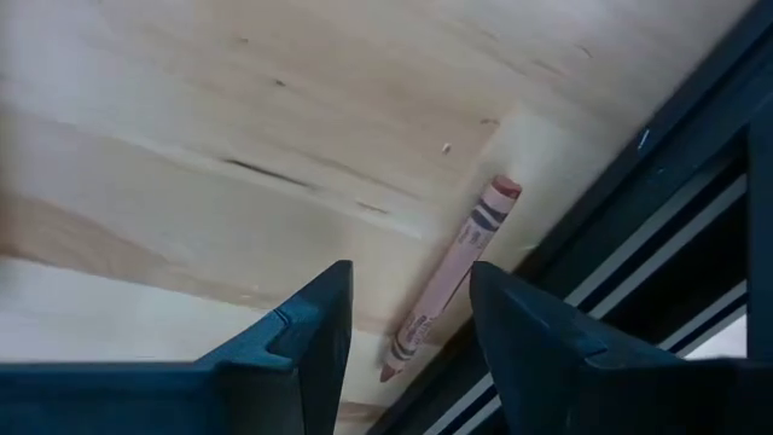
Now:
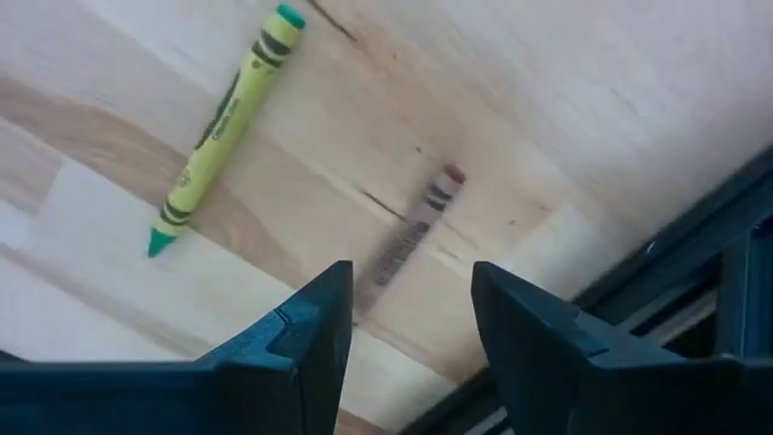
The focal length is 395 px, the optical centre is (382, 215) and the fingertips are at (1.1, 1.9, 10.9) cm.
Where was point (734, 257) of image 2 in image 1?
[765, 128]
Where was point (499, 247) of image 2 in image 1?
[437, 186]
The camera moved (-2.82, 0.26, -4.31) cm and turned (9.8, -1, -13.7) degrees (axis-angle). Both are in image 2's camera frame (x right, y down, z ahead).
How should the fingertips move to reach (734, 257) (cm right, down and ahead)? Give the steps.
Same point in image 1: (765, 128)
Lens distortion: small
Without the rotation = (765, 128) rotated by (-9.8, 1, 13.7) degrees = (779, 290)
Shift in x = 779 − 734 = 45 px
Pixels from centre = 779 − 382 = 397 px
Depth = (focal length × move right − pixels from centre × move ahead) ÷ shift = (395 × (-2.82) − 397 × (-4.31)) ÷ 45 = (-1113.9 − (-1711.07)) ÷ 45 = 597.17 ÷ 45 = 13.3 cm
Right of the camera = (x − centre x) × depth ÷ focal length = (734 − 382) × 13.3 ÷ 395 = 11.9 cm
Down from the camera = (y − centre y) × depth ÷ focal length = (257 − 215) × 13.3 ÷ 395 = 1.4 cm
From the fingertips = (right, down, depth) − fingertips = (11.9, 1.4, 13.3) − (1.1, 1.9, 10.9) = (10.8, -0.5, 2.4) cm
Between the fingers? no
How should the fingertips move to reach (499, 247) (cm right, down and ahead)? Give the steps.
Same point in image 1: (437, 186)
Lens distortion: small
Without the rotation = (437, 186) rotated by (-9.8, 1, 13.7) degrees = (442, 268)
Shift in x = 442 − 499 = -57 px
Pixels from centre = 442 − 382 = 60 px
Depth = (focal length × move right − pixels from centre × move ahead) ÷ shift = (395 × (-2.82) − 60 × (-4.31)) ÷ (-57) = (-1113.9 − (-258.6)) ÷ (-57) = -855.3 ÷ (-57) = 15.0 cm
Right of the camera = (x − centre x) × depth ÷ focal length = (499 − 382) × 15.0 ÷ 395 = 4.4 cm
Down from the camera = (y − centre y) × depth ÷ focal length = (247 − 215) × 15.0 ÷ 395 = 1.2 cm
From the fingertips = (right, down, depth) − fingertips = (4.4, 1.2, 15.0) − (1.1, 1.9, 10.9) = (3.3, -0.7, 4.1) cm
Between the fingers? no
